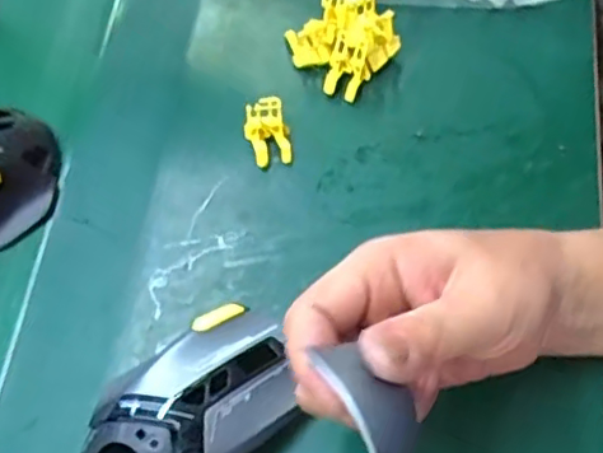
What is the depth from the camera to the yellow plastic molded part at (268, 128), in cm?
40.2
